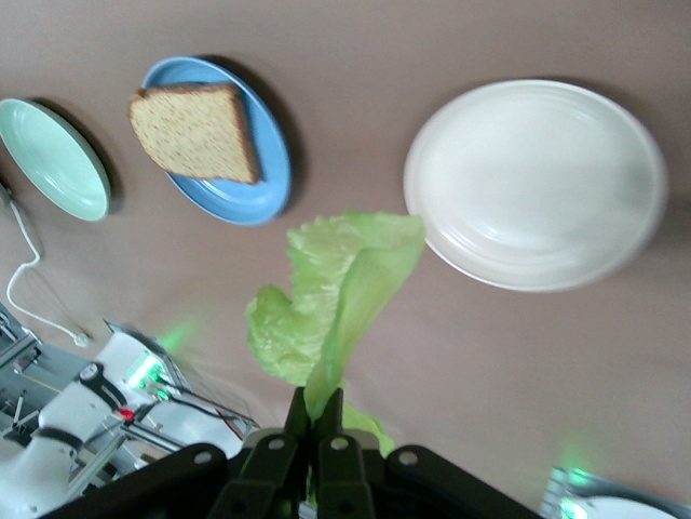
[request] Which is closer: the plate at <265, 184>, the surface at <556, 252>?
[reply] the surface at <556, 252>
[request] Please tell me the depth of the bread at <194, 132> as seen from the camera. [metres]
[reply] approximately 0.462 m
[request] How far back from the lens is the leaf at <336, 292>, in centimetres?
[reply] approximately 14.3 cm
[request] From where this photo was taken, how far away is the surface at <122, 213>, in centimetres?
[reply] approximately 70.6 cm
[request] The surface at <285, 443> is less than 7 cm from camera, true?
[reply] no
